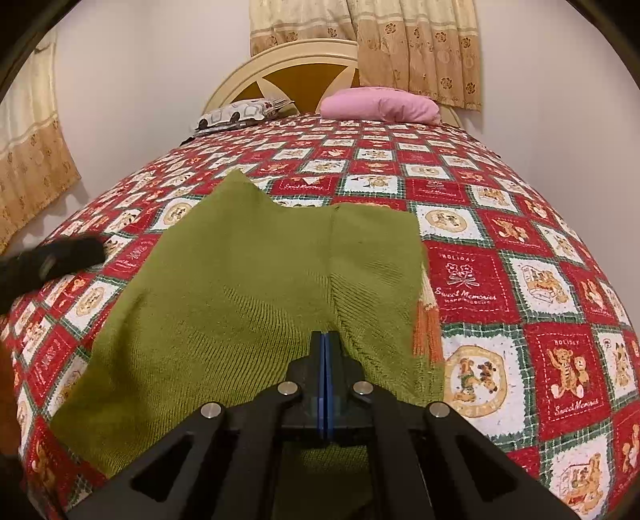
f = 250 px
[request] what is distance between the green knitted garment at (239,280) and the red teddy-bear bedspread at (499,288)
Measure in mm.
[reply] 200
[request] Tell me: point (347,435) or the green knitted garment at (239,280), which is nearer the camera?
[reply] point (347,435)
[request] Which is nearer to us in this shot, point (419,96) or the red teddy-bear bedspread at (499,288)?
[reply] red teddy-bear bedspread at (499,288)
[request] How far from the camera would you say point (517,392) is, in mm?
[reply] 99
